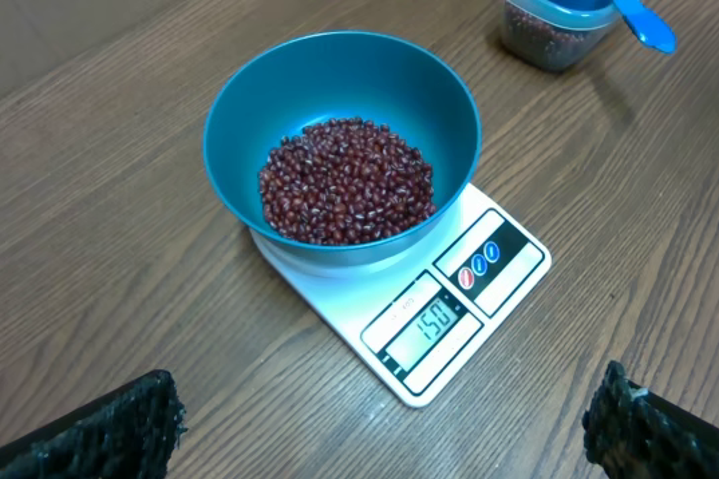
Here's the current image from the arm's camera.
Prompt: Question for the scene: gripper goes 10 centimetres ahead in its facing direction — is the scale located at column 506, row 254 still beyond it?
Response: Yes

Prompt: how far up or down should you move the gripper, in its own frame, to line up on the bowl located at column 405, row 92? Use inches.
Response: up: 1.2

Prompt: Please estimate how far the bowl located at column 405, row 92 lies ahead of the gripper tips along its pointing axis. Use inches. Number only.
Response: 10.5

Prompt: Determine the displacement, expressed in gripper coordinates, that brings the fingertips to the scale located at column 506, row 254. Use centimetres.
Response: right: 8.3, down: 7.6, forward: 21.2

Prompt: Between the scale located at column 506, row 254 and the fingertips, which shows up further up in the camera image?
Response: The scale located at column 506, row 254

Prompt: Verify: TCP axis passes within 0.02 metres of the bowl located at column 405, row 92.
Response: No

